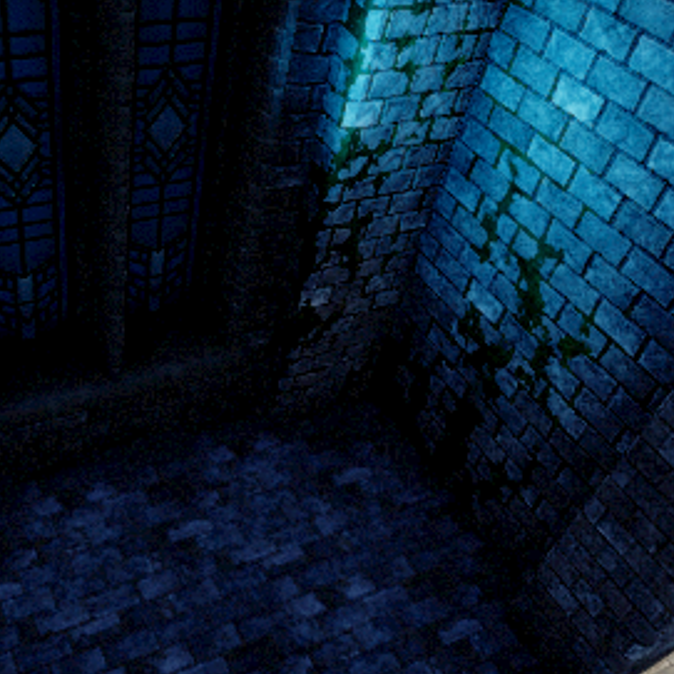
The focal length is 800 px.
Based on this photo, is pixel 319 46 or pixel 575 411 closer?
pixel 319 46

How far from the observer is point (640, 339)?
5018 mm

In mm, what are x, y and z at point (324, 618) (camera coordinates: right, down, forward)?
(-118, 2048, 5726)

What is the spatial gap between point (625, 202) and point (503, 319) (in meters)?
1.28

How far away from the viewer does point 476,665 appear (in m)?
5.75

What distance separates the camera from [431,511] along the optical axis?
263 inches

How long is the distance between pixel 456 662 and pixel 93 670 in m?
2.54

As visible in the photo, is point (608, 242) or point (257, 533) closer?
point (608, 242)

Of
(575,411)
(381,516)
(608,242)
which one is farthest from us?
(381,516)

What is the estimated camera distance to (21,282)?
527 cm

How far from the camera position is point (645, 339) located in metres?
4.99

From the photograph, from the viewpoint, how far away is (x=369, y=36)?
4.77 metres

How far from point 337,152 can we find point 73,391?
2503mm

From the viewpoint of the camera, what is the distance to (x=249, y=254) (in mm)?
5635

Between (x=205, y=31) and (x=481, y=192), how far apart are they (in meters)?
2.20

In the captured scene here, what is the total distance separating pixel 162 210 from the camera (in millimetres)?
5556

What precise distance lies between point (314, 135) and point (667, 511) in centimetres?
310

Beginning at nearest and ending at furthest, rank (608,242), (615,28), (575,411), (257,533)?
(615,28), (608,242), (575,411), (257,533)

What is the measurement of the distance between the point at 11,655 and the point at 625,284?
4518mm

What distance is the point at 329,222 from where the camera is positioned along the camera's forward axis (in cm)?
561

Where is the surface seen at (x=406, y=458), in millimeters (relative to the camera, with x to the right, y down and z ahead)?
(554, 1076, 7049)

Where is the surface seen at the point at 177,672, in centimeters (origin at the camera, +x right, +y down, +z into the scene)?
(-108, 227, 515)
